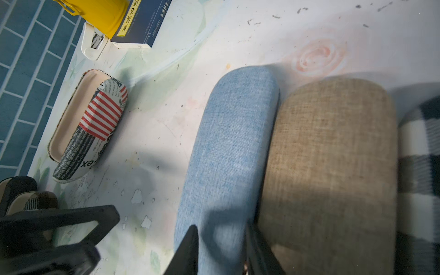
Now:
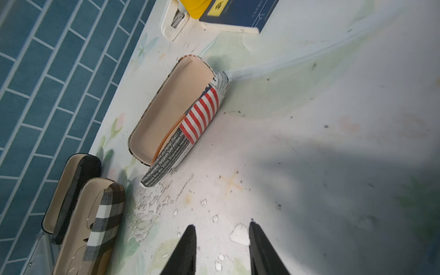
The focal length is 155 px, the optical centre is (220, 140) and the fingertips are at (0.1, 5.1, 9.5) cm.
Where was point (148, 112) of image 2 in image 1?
[63, 121]
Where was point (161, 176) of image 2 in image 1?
[73, 168]
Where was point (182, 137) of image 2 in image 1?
[83, 132]
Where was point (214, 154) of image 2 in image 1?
[123, 144]
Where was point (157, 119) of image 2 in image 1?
[73, 125]
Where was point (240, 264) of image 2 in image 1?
[136, 217]
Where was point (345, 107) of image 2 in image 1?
[190, 90]
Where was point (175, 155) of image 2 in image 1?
[81, 149]
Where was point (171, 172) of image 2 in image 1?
[91, 168]
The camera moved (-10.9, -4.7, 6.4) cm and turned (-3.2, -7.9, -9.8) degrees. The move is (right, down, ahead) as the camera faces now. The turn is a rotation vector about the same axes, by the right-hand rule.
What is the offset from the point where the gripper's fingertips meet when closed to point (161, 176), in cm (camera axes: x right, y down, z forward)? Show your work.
Same point in image 1: (73, 168)
Lens distortion: small
Corrected for the turn = (73, 168) rotated by (3.2, 7.9, 9.8) degrees = (108, 136)
Disparity in x = 108 - 161 = -53 px
Pixels from centre = 108 - 220 = -112 px
Depth = (focal length * move right - pixels from centre * move ahead) / disparity = (155 * (-10.9) - (-112) * 6.4) / (-53) = (-1689.5 - (-716.8)) / (-53) = -972.7 / (-53) = 18.4 cm
Right of the camera ≈ -7.0 cm
Down from the camera ≈ 3.9 cm
Offset = (right, down, depth) - fingertips = (-7.0, 3.9, 18.4) - (0.1, 5.1, 9.5) = (-7.1, -1.2, 8.9) cm
Is that point where the fingertips would close? no
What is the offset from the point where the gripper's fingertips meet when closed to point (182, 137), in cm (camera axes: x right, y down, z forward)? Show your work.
Same point in image 1: (83, 132)
Lens distortion: small
Corrected for the turn = (83, 132) rotated by (3.2, 7.9, 9.8) degrees = (120, 105)
Disparity in x = 120 - 182 = -62 px
Pixels from centre = 120 - 220 = -100 px
Depth = (focal length * move right - pixels from centre * move ahead) / disparity = (155 * (-10.9) - (-100) * 6.4) / (-62) = (-1689.5 - (-640)) / (-62) = -1049.5 / (-62) = 16.9 cm
Right of the camera = (x - centre x) * depth / focal length = (182 - 220) * 16.9 / 155 = -4.1 cm
Down from the camera = (y - centre y) * depth / focal length = (137 - 140) * 16.9 / 155 = -0.3 cm
Offset = (right, down, depth) - fingertips = (-4.1, -0.3, 16.9) - (0.1, 5.1, 9.5) = (-4.2, -5.4, 7.4) cm
Is that point where the fingertips would close? no
